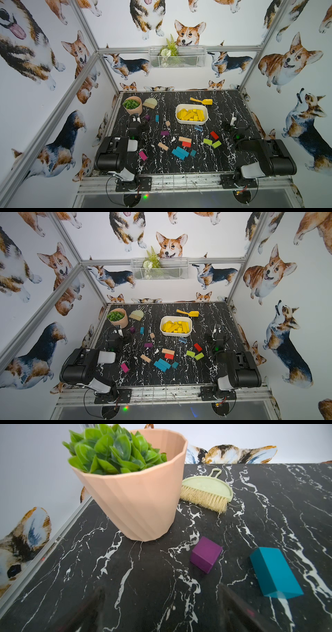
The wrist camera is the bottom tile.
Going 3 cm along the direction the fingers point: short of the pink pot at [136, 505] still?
yes

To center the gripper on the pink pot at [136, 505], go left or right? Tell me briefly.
The pink pot at [136, 505]? left.

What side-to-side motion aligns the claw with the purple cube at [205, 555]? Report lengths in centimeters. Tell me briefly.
5.5 cm right, approximately.

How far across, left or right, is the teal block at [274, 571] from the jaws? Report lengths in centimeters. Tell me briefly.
Looks like 12.9 cm right.

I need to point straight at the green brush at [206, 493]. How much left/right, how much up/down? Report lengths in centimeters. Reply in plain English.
9.7 cm right and 3.2 cm up in the gripper's own frame.

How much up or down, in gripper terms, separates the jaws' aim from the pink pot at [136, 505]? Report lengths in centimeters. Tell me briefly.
It's 5.0 cm up.

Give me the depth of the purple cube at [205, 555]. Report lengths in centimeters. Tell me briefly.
14.7 cm from the camera.

